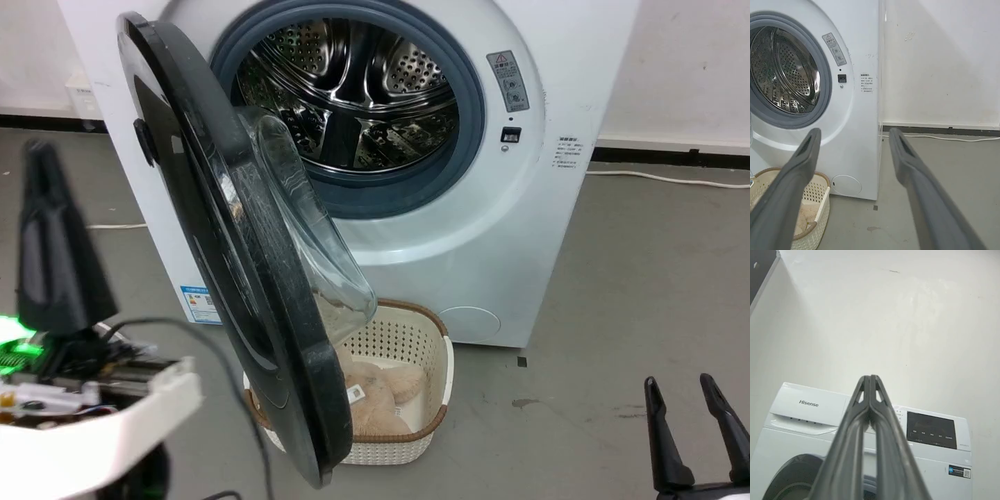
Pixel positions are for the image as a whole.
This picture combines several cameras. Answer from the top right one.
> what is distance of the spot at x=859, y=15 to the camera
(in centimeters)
35.7 cm or so.
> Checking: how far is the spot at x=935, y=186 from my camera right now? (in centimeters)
It's roughly 7.5 cm from the lens.
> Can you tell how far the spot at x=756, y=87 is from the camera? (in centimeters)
Maybe 55.3 cm.
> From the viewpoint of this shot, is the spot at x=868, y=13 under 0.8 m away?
Yes.
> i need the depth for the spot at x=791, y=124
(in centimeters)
It's roughly 53.4 cm from the lens.
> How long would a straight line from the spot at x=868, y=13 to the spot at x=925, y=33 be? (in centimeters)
Close to 57.2 cm.
